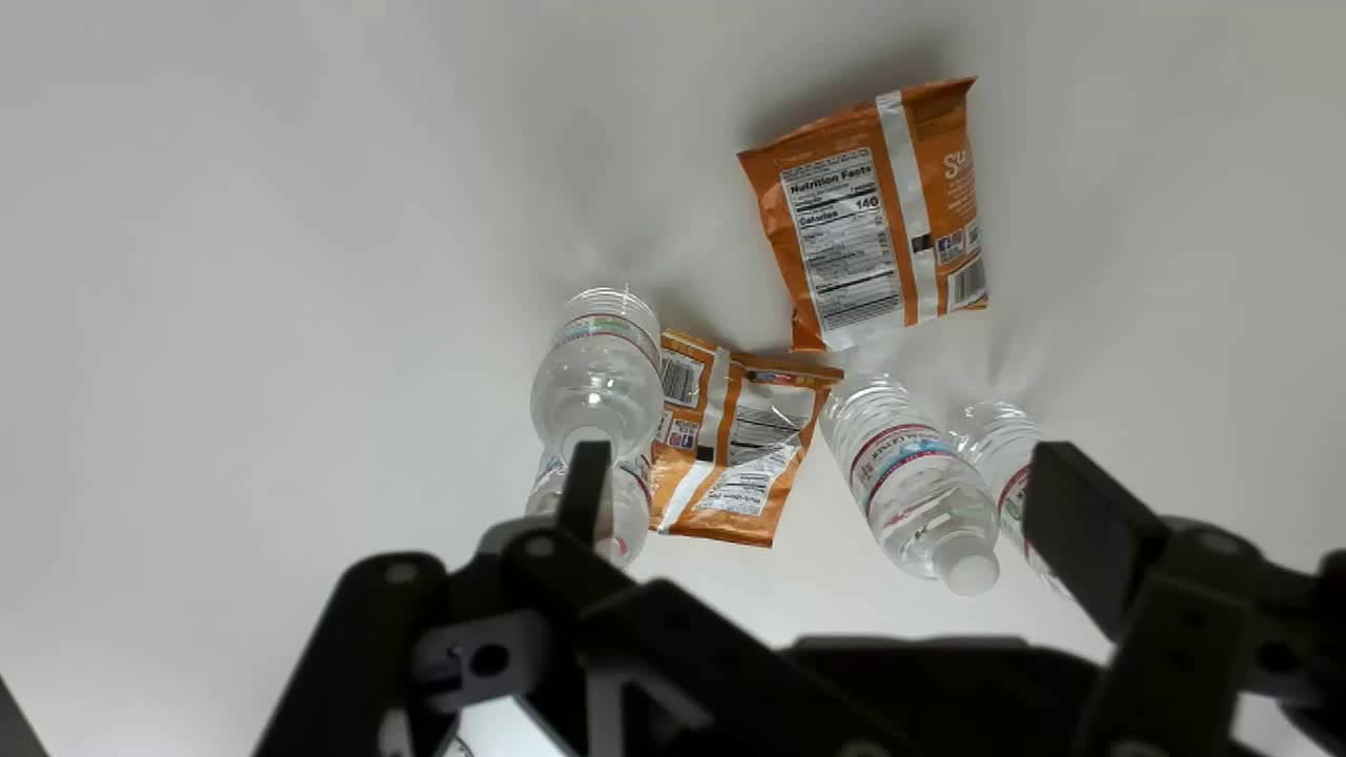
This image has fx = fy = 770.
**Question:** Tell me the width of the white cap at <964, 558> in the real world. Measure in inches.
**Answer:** 1.1 in

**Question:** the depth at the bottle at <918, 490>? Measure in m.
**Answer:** 0.382 m

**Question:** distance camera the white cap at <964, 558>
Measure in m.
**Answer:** 0.359 m

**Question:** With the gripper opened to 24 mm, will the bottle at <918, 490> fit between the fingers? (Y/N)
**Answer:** N

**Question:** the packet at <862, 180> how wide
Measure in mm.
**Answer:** 123 mm

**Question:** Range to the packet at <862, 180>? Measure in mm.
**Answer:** 456 mm

